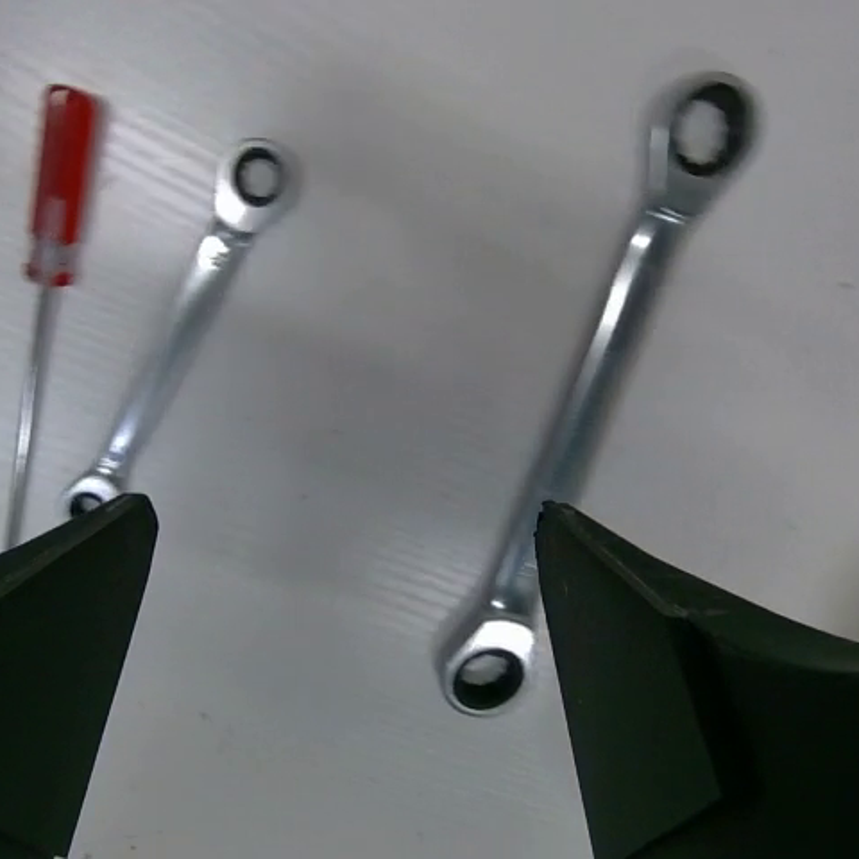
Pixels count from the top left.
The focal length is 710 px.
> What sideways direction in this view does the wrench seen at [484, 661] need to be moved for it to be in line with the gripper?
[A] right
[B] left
B
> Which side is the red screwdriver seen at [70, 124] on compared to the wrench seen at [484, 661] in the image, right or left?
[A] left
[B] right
A
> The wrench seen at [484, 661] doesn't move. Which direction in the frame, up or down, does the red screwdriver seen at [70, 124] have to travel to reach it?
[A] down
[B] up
A
